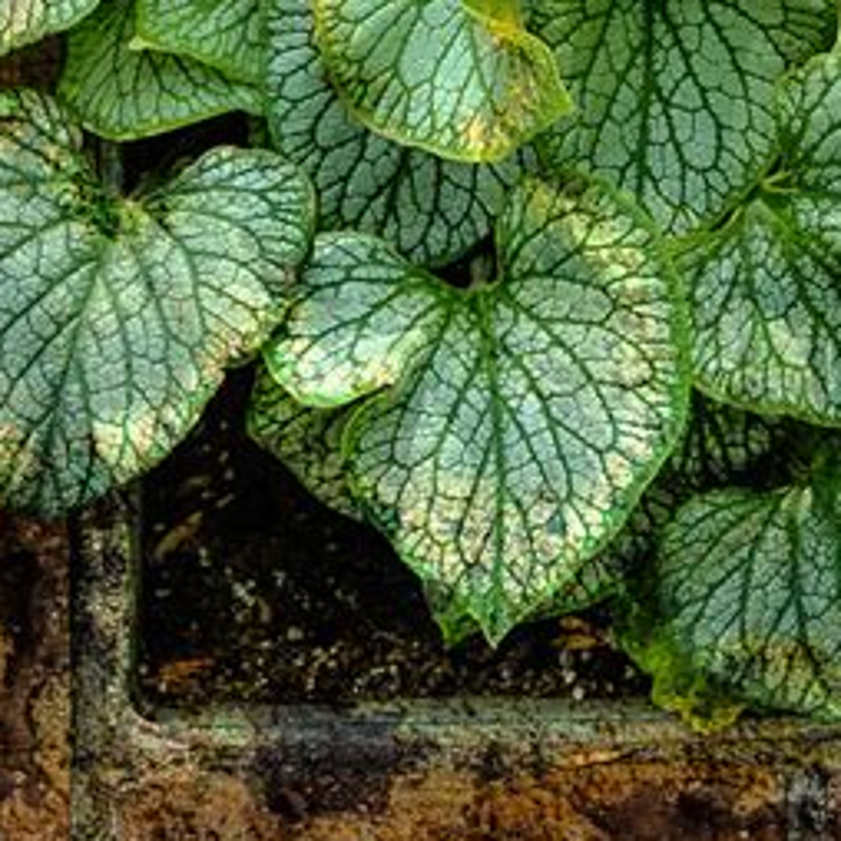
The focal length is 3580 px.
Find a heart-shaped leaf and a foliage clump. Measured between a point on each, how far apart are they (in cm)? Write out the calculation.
Heart-shaped leaf: pixel (524, 405), depth ≈ 98.6 cm
Foliage clump: pixel (531, 64), depth ≈ 97.3 cm
Gap across the image ≈ 9.4 cm
Depth gap = 98.6 − 97.3 = 1.3 cm
Total distance = √(gap across the image² + depth gap²) = √(9.4² + 1.3²) = 9.5 cm
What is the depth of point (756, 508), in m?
1.03
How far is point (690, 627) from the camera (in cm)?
103.1
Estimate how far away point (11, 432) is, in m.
1.00
